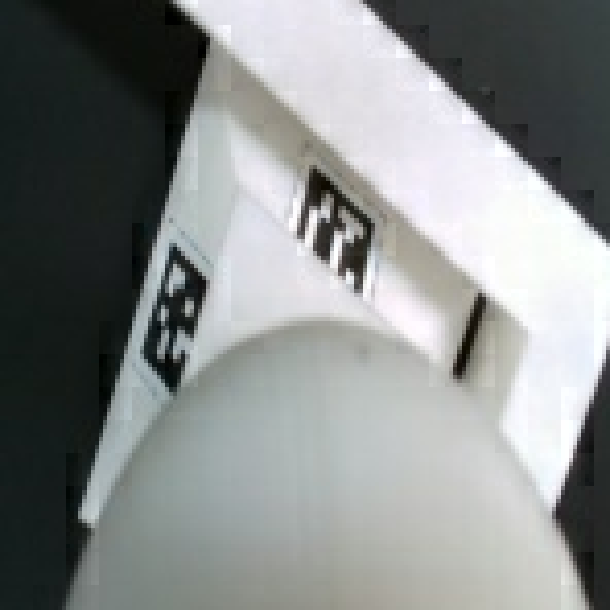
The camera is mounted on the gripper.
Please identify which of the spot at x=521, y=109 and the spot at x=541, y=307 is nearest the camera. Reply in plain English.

Depth-wise, of the spot at x=521, y=109 and the spot at x=541, y=307, the nearer is the spot at x=541, y=307.

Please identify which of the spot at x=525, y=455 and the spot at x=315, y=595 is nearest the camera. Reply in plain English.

Depth-wise, of the spot at x=525, y=455 and the spot at x=315, y=595, the nearer is the spot at x=315, y=595.

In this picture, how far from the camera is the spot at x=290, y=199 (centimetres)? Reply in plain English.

The camera sees the spot at x=290, y=199 at a depth of 17.7cm.

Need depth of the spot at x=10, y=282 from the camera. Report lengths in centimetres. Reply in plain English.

Looking through the camera, the spot at x=10, y=282 is about 18.6cm away.

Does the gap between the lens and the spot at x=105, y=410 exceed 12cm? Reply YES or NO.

YES.

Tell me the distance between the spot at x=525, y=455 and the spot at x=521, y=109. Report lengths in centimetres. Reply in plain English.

Measured point to point, the spot at x=525, y=455 and the spot at x=521, y=109 are 5.9cm apart.

